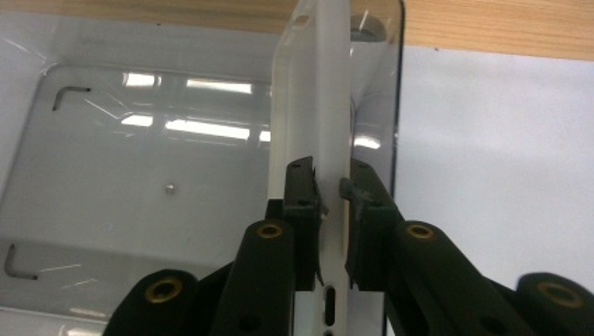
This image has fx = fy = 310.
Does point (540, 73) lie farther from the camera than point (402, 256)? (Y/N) Y
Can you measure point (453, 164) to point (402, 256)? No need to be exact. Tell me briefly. Between point (453, 164) and point (402, 256), the distance is 15 centimeters.
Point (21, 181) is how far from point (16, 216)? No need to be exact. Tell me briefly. The distance of point (16, 216) from point (21, 181) is about 2 centimeters.
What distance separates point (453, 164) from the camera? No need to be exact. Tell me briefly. The distance from the camera to point (453, 164) is 19 centimeters.
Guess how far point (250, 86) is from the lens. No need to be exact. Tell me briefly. The image puts point (250, 86) at a depth of 21 centimeters.
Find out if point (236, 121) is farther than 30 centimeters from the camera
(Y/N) N
